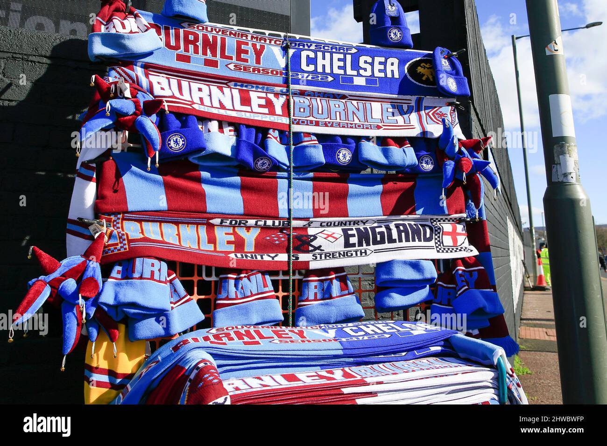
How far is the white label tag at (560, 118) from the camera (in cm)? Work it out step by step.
Endpoints: (559, 94), (564, 136)
True size ≈ 25.7 cm
Size in the image = √((564 - 559)² + (136 - 94)²) = 42 px
Focal length ≈ 430 px
Depth = focal length × true size / size in the image = 430 × 25.7 / 42 = 263.1 cm
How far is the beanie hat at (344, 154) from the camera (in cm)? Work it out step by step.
Endpoints: (323, 166), (366, 167)
True size ≈ 29.9 cm
Size in the image = √((366 - 323)² + (167 - 166)²) = 43 px
Depth = focal length × true size / size in the image = 430 × 29.9 / 43 = 299.0 cm
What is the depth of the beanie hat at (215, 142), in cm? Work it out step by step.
Endpoints: (188, 157), (235, 157)
True size ≈ 28.8 cm
Size in the image = 235 - 188 = 47 px
Depth = focal length × true size / size in the image = 430 × 28.8 / 47 = 263.5 cm
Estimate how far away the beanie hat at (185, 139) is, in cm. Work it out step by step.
Endpoints: (171, 112), (171, 159)
True size ≈ 27.1 cm
Size in the image = 159 - 112 = 47 px
Depth = focal length × true size / size in the image = 430 × 27.1 / 47 = 247.9 cm
